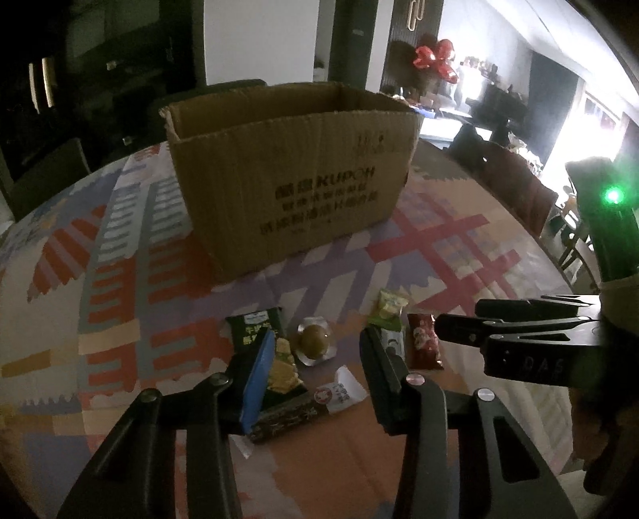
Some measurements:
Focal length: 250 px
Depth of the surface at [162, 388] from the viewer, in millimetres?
167 millimetres.
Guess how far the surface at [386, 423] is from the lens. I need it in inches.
2.5 inches.
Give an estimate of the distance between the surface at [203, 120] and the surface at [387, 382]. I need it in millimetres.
294 millimetres.
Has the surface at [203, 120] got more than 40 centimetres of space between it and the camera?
No.
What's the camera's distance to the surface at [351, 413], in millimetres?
173 millimetres.
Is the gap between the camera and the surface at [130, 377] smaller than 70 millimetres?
No.
